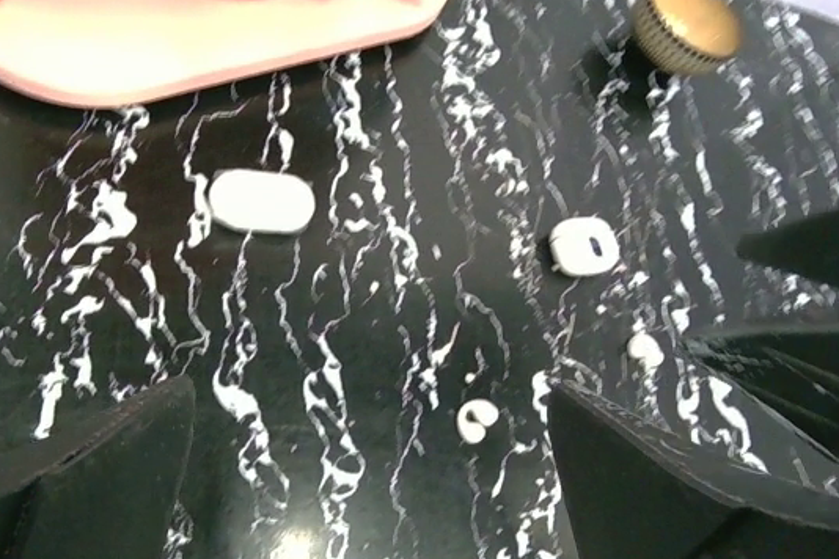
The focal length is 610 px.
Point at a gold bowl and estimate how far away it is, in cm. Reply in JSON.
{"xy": [687, 29], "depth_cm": 57.2}
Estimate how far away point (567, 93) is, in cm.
56.2
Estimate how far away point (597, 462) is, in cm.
11.6
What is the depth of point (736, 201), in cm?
58.8
